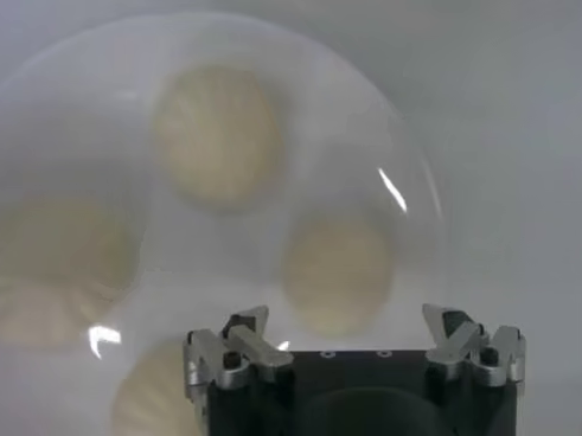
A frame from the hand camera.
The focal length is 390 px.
From the viewpoint of this photo, the baozi @ 337,271 is 276 mm away.
Along the camera's viewing axis, the plate @ 409,177 is 273 mm out.
Seen from the camera, the point at 573,135 lies at a depth of 319 mm.
Straight-line distance, the baozi @ 337,271 to the plate @ 409,177: 84 mm.
